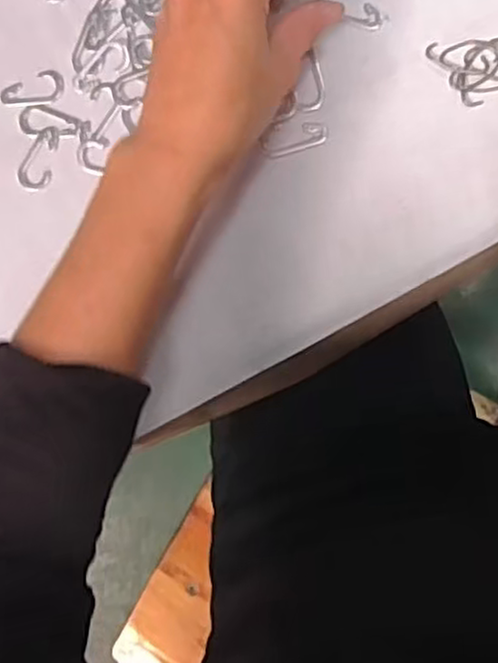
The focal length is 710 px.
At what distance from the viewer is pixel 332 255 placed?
368 mm

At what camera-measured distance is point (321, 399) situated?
1.394ft

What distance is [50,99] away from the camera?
0.396 m

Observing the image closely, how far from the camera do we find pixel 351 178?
0.363m

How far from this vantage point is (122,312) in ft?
0.968

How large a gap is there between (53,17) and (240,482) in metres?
0.296

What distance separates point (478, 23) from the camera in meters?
0.347

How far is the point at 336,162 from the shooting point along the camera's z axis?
0.366 m

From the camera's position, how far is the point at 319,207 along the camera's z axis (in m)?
0.367

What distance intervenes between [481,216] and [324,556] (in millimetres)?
195

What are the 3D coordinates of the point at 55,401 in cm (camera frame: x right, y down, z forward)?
(-7.4, 2.6, 28.3)

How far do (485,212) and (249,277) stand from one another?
12.5 cm

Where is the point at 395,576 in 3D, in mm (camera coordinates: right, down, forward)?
(75, 123, 373)

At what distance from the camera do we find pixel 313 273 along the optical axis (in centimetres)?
37.1

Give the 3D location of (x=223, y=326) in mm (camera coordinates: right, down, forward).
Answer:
(-13, -4, 376)
